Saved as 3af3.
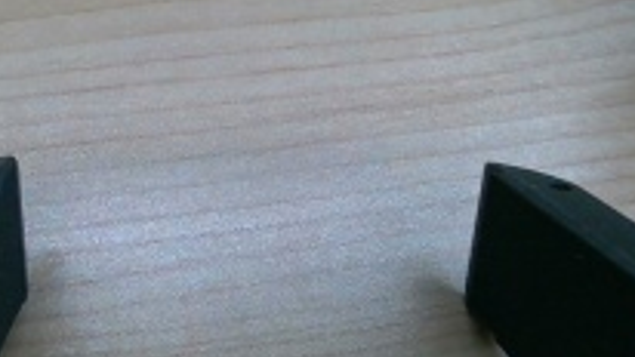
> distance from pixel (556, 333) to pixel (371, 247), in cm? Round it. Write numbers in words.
Four centimetres
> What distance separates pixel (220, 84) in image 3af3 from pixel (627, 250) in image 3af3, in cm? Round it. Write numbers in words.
Seven centimetres
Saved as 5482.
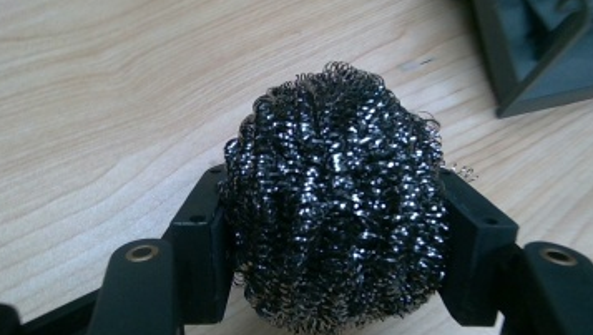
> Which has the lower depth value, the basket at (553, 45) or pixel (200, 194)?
Pixel (200, 194)
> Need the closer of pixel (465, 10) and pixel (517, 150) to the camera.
Pixel (517, 150)
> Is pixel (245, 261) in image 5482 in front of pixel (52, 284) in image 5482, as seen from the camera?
Yes
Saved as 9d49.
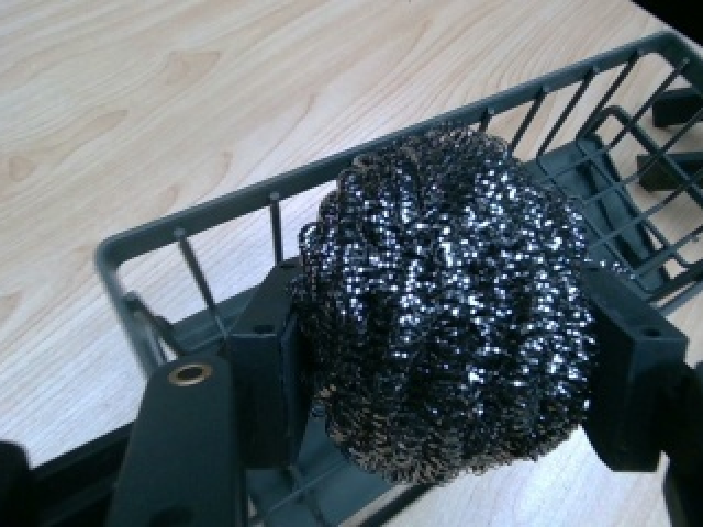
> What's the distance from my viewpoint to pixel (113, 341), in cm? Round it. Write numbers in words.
Twenty-one centimetres
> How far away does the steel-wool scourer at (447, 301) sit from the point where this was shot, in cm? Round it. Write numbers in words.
Seven centimetres
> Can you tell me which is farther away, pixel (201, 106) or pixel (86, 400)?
Pixel (201, 106)
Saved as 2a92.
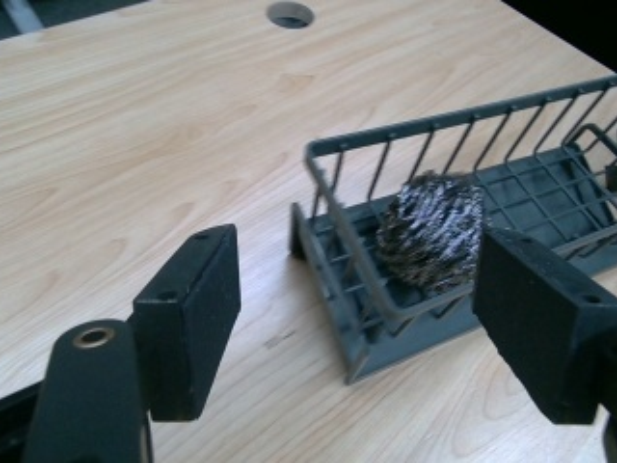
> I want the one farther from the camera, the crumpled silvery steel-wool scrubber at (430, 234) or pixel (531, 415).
Pixel (531, 415)
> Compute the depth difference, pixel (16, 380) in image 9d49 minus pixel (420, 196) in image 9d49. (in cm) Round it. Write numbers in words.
Twelve centimetres
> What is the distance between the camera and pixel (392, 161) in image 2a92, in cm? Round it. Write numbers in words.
Thirty-four centimetres
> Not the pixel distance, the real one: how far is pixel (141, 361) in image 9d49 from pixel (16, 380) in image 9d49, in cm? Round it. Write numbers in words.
Thirteen centimetres
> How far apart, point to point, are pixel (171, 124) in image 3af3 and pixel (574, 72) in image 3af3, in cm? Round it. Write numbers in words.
Eight centimetres
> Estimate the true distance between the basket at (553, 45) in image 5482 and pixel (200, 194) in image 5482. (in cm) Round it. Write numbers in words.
Fourteen centimetres
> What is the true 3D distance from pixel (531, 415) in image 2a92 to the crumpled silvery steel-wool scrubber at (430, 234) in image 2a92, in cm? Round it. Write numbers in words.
Fourteen centimetres
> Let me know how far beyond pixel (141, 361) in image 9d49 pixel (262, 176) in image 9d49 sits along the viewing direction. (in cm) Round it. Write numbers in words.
Fifteen centimetres
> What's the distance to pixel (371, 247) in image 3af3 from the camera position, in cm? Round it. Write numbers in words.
Twelve centimetres
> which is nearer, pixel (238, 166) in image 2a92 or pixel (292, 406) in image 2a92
Pixel (292, 406) in image 2a92
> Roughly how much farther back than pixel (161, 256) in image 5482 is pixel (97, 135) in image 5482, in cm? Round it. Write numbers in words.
Nine centimetres
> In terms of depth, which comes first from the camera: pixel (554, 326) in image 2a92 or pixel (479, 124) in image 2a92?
Pixel (554, 326) in image 2a92
